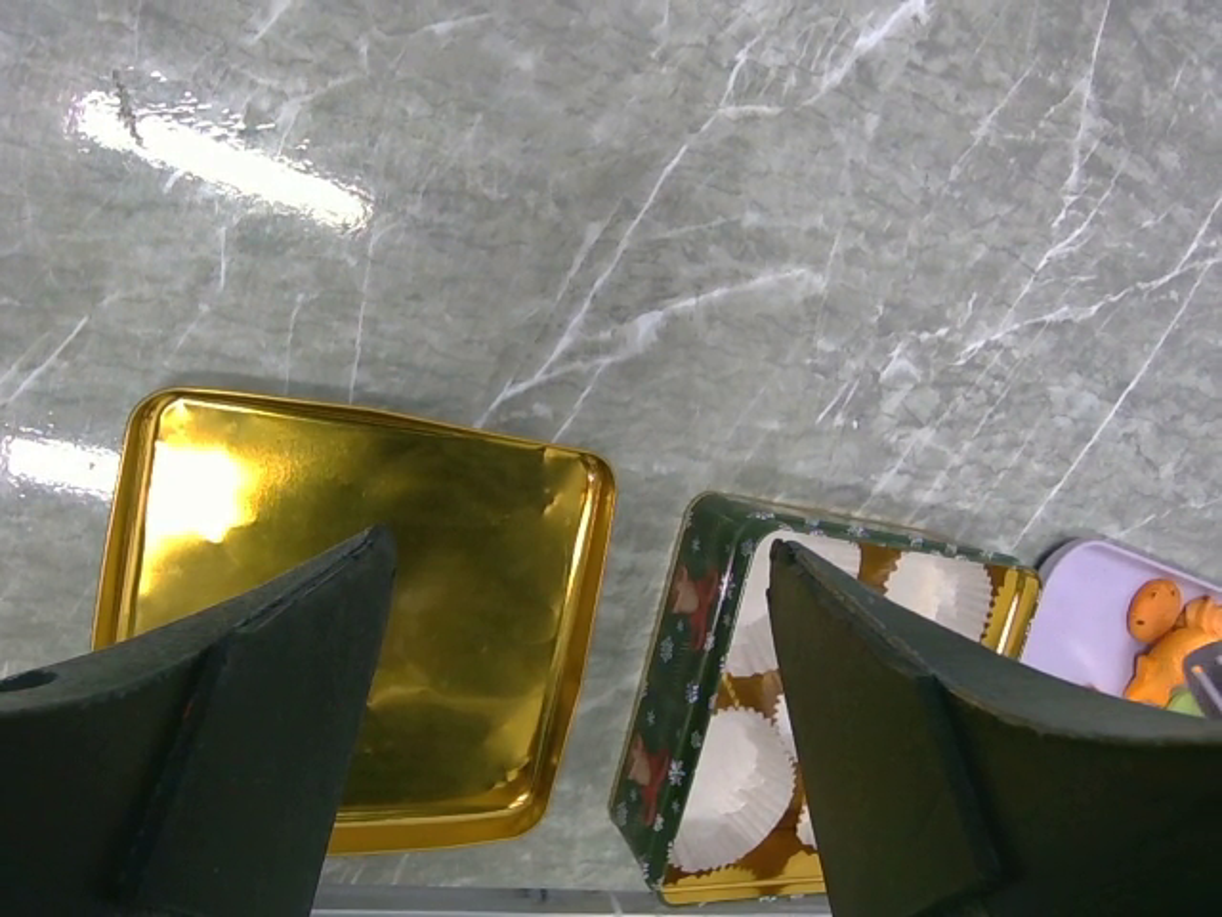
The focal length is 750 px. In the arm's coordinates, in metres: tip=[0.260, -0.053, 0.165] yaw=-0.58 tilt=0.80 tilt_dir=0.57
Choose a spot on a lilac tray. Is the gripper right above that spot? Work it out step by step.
Lilac tray: pixel (1079, 640)
Where the gripper would land: (442, 446)
Error right in the image ≈ 0.381 m
Error up in the image ≈ -0.139 m
Image right, in the arm's axes = (cos(yaw), sin(yaw)) = (cos(-0.58), sin(-0.58)) = (0.836, -0.548)
Image up, in the arm's axes = (-sin(yaw), cos(yaw)) = (0.548, 0.836)
Move = error right · image right + error up · image up = 0.381 · (0.836, -0.548) + (-0.139) · (0.548, 0.836) = (0.242, -0.325) m
Goal = tip + move = (0.260, -0.053) + (0.242, -0.325) = (0.502, -0.378) m
Distance to move = √(0.242² + (-0.325)²) = 0.405 m
Lined up (within 0.02 m)? 0.405 ≥ 0.02, so no
